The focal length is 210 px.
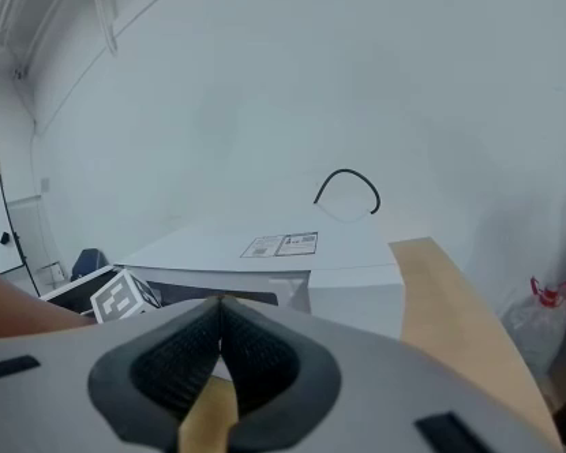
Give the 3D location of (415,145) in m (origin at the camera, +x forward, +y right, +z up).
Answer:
(0.609, 0.436, 0.239)

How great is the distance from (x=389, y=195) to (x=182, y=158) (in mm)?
811

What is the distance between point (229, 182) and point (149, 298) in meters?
0.609

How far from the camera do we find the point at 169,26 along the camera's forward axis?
0.549 metres

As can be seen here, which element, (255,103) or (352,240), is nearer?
(352,240)

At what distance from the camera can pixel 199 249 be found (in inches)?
12.36

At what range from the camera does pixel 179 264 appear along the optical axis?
0.879 feet

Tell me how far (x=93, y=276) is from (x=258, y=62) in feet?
2.597

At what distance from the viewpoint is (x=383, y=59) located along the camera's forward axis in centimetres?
52.7

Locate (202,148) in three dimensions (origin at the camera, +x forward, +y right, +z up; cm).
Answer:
(73.7, -31.4, 31.4)

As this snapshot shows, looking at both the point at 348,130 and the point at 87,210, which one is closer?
the point at 348,130

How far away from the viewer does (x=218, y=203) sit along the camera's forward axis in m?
0.812

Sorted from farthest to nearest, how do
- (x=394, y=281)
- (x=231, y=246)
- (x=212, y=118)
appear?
(x=212, y=118), (x=231, y=246), (x=394, y=281)

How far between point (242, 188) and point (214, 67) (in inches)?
19.45

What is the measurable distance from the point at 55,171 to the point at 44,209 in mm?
541

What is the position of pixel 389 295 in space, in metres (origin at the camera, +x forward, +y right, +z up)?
(0.168, 0.088, -0.056)

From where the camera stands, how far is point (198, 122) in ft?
2.294

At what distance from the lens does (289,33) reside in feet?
1.754

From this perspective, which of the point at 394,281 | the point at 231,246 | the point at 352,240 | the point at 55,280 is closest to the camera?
the point at 394,281

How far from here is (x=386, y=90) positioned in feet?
1.853

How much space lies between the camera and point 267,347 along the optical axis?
3.14 inches

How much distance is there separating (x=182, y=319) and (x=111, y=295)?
20.0 centimetres

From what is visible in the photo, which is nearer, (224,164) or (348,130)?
(348,130)
